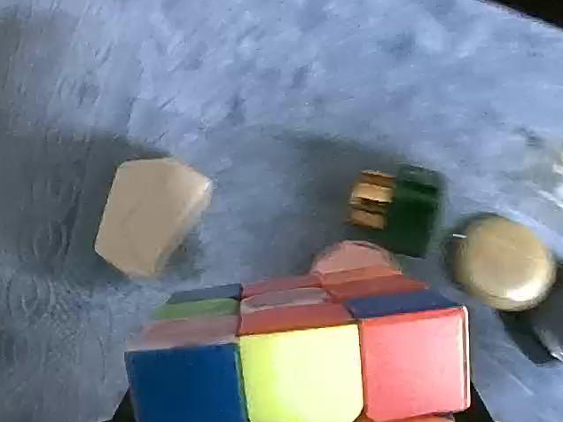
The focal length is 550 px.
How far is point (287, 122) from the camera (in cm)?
29.6
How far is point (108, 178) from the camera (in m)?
0.27
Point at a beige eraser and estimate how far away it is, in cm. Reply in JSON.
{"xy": [156, 201], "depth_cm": 25.0}
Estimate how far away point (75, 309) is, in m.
0.25
